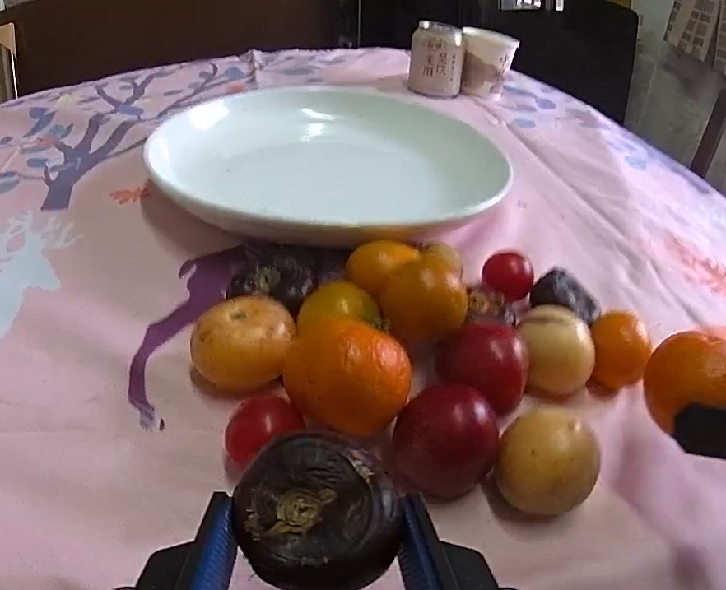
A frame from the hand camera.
[request] Give me the depth of the spot at (x=118, y=321). Report lengths in cm. Leave out the unit.
[reply] 23.2
[request] Hey, which is nearer the camera, the spot at (x=688, y=474) or the spot at (x=500, y=20)?
[reply] spot at (x=688, y=474)
[request] What's the camera's distance to the spot at (x=248, y=403)? Report lengths in cm. Leave out the unit.
[reply] 17.1
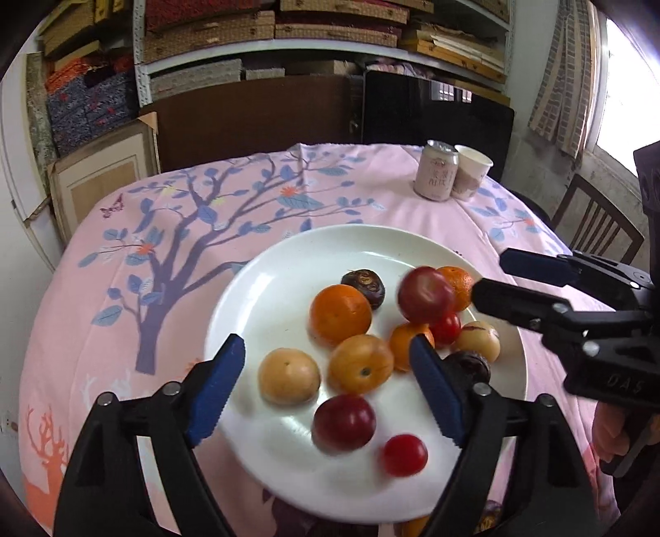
[request] Give me the depth of the spot at (x=444, y=378). Report lengths in cm. Leave out the unit.
[reply] 7.9
[request] Hey, which is nearer the camera, the spot at (x=282, y=474) or the spot at (x=483, y=335)?
[reply] spot at (x=282, y=474)
[request] What's the camera's distance to the spot at (x=458, y=195)? Report lengths in cm. Leave out the unit.
[reply] 38.8
